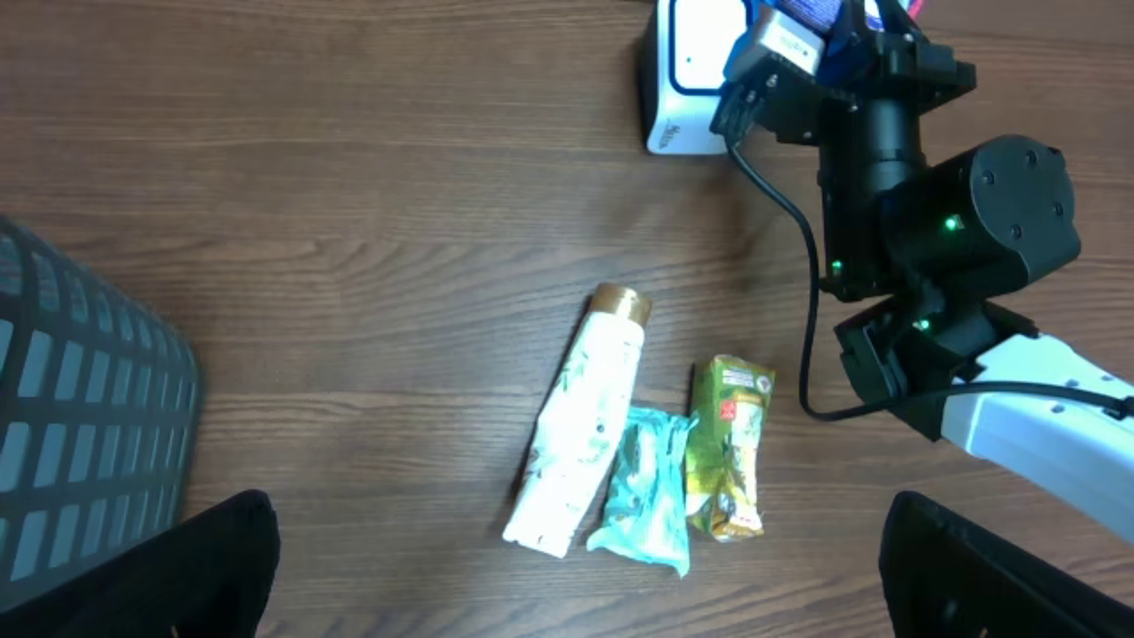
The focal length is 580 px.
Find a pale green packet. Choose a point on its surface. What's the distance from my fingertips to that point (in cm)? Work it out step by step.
Where the fingertips would meet: pixel (565, 524), depth ~ 9.5 cm
Pale green packet: pixel (644, 532), depth ~ 42.5 cm
Ahead = object depth - fingertip depth = 42.5 - 9.5 = 33.0 cm
Right of the fingertips ~ 5.5 cm
Down from the fingertips ~ 12.3 cm
Distance = sqrt(ahead**2 + right**2 + down**2) = sqrt(33.0**2 + 5.5**2 + 12.3**2) = 35.6 cm
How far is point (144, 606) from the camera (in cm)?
6.8
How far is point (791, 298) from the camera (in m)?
0.52
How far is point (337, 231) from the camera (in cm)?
47.0
